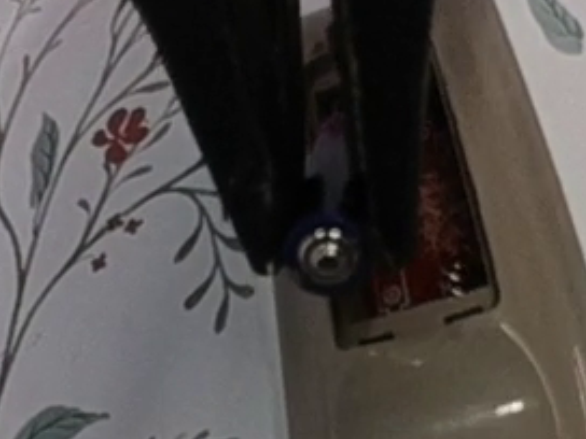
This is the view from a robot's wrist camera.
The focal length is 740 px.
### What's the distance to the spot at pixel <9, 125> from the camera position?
7.3 in

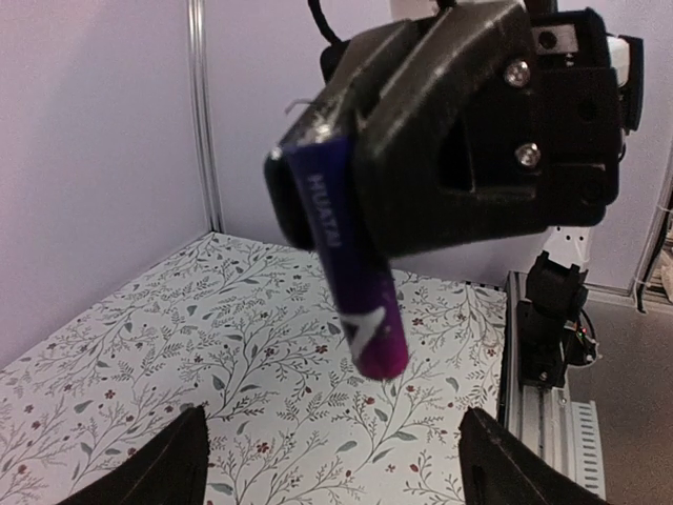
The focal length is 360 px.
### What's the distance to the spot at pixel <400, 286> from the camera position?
25.7 in

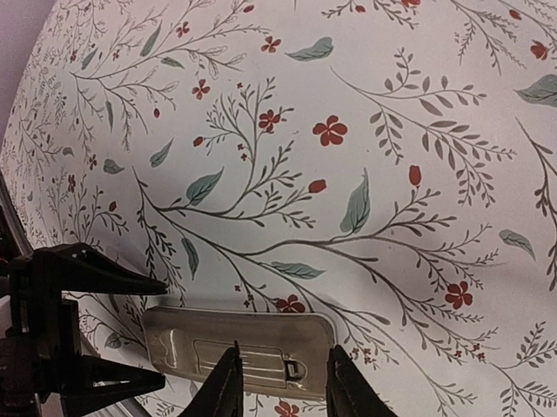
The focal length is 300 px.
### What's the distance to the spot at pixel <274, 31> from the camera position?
6.3 in

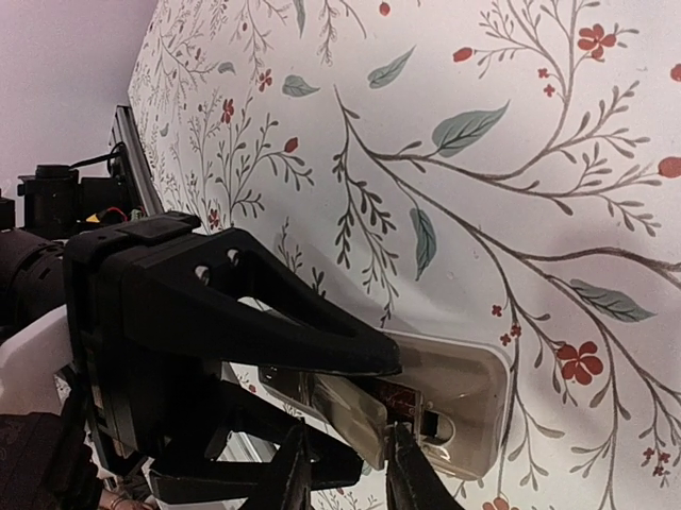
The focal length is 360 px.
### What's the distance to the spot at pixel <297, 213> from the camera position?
7.2 in

